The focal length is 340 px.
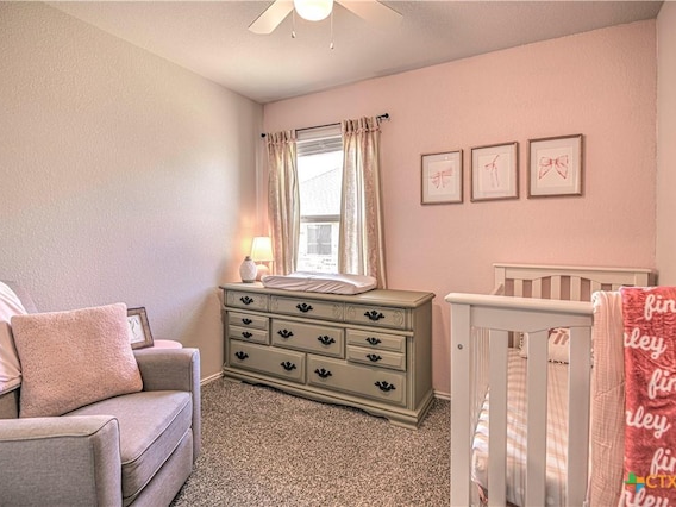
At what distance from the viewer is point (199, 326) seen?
2831 millimetres

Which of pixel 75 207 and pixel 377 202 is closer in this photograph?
pixel 75 207

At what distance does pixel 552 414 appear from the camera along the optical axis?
1.23m

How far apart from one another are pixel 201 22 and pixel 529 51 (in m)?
2.10

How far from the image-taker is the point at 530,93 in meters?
2.25

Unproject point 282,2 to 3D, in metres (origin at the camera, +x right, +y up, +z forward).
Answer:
(-0.25, 1.16, 1.58)

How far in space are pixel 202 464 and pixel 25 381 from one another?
0.90m

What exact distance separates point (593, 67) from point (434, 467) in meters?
2.54

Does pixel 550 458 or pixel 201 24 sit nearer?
pixel 550 458

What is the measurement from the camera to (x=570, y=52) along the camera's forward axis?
2134 millimetres

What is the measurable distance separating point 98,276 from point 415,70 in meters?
2.65

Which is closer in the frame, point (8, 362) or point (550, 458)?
point (550, 458)

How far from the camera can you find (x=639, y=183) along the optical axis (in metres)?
1.99

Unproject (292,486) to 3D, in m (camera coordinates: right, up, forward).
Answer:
(-0.22, -1.12, 1.63)

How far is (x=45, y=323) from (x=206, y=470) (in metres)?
1.04

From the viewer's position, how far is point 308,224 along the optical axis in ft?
10.5

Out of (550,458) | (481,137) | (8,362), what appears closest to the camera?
(550,458)

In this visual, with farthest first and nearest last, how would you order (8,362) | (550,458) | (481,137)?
(481,137), (8,362), (550,458)

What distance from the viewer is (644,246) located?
1.98 m

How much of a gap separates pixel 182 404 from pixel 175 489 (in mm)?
354

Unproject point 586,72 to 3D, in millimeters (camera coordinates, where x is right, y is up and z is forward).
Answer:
(1565, 1143, 2099)

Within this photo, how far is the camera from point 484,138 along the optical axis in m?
2.39

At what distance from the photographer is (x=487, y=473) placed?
1.02 metres
